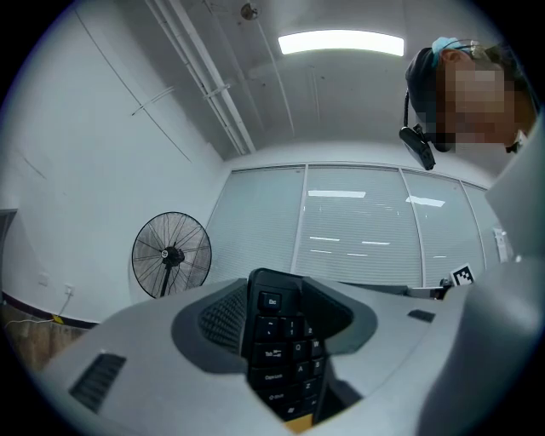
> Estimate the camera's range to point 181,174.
104.8 cm, roughly.
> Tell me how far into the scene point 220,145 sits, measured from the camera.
That's 142.1 cm.
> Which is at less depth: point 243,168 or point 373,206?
That would be point 373,206.
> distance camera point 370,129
129.9 cm.
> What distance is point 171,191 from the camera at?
Roughly 98.7 cm from the viewpoint.
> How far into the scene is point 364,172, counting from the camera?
The depth is 109.9 cm.
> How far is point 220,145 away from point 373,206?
~180.2 cm
